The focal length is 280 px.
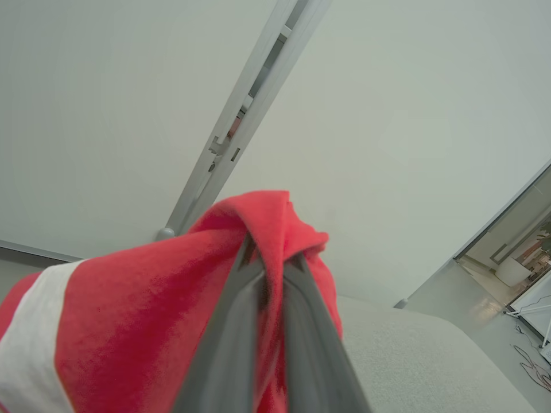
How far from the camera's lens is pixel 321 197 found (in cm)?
78.0

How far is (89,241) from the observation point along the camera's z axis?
2.157 ft

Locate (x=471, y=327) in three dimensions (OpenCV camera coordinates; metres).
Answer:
(1.637, 1.011, 2.390)

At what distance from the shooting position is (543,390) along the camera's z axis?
2.137m

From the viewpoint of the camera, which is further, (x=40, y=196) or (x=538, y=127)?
(x=538, y=127)

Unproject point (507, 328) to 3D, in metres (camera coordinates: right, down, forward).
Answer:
(2.340, 1.230, 2.868)

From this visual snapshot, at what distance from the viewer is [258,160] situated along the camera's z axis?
0.668 metres

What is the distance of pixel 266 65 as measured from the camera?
0.564 metres

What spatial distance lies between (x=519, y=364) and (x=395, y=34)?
9.641 feet

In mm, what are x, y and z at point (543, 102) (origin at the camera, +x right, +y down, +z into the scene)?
(766, -296, 806)

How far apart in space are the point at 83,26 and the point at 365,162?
66.4 centimetres

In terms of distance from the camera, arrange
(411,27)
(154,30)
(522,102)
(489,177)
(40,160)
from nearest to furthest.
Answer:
(154,30)
(40,160)
(411,27)
(522,102)
(489,177)

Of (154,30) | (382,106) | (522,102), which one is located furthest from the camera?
(522,102)

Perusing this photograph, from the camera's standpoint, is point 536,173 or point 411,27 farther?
point 536,173

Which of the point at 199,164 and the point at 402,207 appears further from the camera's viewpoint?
the point at 402,207

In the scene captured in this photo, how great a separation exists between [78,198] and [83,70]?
273 millimetres

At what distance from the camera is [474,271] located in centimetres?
403.9

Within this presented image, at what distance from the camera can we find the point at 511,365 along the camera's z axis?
86.04 inches

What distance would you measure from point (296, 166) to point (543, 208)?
4719mm

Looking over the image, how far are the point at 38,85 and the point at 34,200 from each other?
0.248 meters

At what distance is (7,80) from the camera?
0.441 meters

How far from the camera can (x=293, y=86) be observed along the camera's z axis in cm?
59.6

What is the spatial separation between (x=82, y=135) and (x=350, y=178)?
0.634 metres
